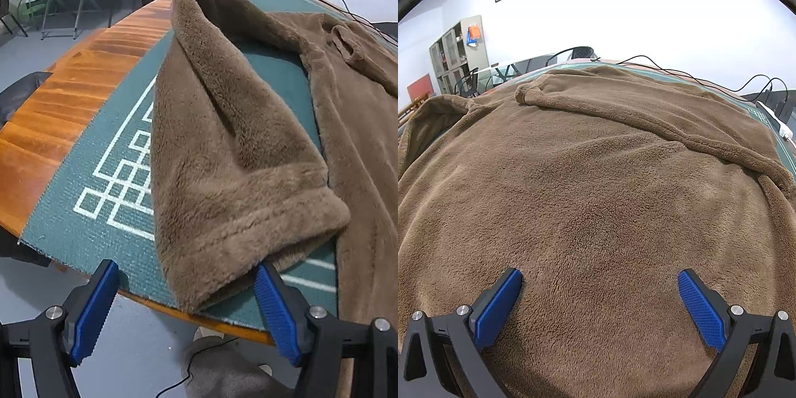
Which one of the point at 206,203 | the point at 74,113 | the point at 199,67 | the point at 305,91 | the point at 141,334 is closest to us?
the point at 206,203

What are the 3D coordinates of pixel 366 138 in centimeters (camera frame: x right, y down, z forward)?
(16.3, -5.8, 18.9)

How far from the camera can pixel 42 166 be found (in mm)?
155

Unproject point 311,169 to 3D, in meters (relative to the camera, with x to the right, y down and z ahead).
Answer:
(0.070, -0.018, 0.138)

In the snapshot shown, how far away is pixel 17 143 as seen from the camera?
0.164 meters

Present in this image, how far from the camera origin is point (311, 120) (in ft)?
0.652

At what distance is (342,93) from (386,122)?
65mm

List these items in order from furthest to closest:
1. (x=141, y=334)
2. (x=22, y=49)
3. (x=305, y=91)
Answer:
(x=22, y=49)
(x=141, y=334)
(x=305, y=91)

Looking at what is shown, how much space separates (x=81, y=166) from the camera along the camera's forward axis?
156 millimetres

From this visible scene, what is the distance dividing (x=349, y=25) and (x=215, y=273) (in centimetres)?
53.7

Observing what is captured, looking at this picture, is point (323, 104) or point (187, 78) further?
point (323, 104)

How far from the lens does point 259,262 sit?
0.376 feet

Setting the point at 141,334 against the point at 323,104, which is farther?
the point at 141,334

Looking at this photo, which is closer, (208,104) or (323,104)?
(208,104)

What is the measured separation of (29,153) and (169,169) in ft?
0.416

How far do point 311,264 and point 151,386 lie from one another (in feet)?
2.779

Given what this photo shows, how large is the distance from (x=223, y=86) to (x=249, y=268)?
110 mm

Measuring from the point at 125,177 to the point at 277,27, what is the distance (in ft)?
0.795

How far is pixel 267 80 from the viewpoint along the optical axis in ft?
0.722

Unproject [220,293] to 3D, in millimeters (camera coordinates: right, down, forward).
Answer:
(11, 48, 116)

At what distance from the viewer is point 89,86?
0.198 metres

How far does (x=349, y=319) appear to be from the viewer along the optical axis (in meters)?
0.117

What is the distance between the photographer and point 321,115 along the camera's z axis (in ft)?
0.618
